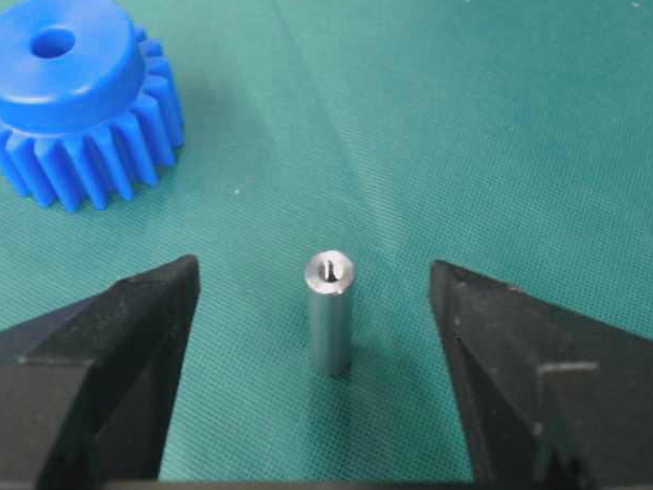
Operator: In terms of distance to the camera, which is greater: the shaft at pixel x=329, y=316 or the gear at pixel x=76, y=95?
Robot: Probably the gear.
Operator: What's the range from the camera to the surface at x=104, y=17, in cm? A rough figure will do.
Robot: The depth is 22 cm.
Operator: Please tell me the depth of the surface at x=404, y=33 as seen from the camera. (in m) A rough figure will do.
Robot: Its depth is about 0.28 m.
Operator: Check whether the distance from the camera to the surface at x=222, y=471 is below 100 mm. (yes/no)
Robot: No
